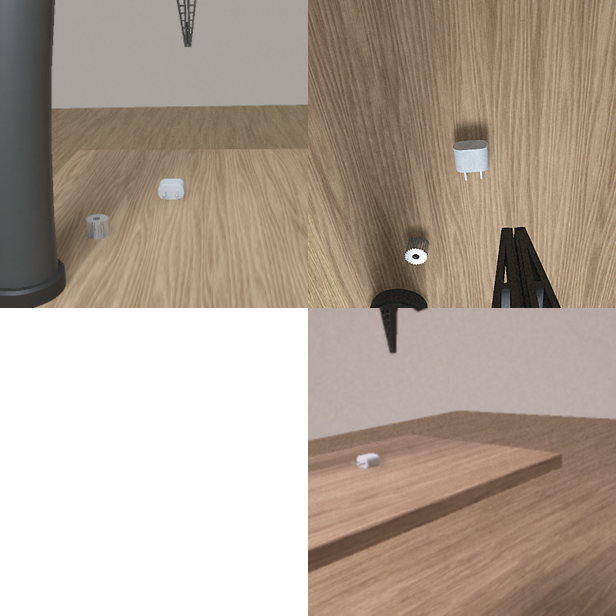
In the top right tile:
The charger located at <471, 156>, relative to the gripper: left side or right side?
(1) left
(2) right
(1) left
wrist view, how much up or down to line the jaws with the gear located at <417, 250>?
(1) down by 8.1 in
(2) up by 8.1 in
(1) down by 8.1 in
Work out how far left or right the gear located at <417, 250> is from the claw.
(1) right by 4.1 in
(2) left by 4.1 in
(2) left by 4.1 in
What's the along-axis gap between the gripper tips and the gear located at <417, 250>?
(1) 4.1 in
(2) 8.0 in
(2) 8.0 in
